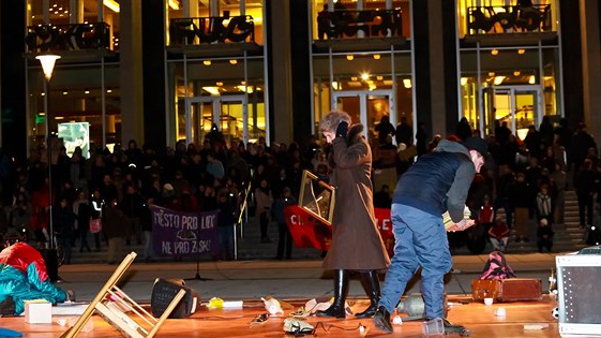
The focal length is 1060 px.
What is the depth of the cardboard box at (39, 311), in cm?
1136.7
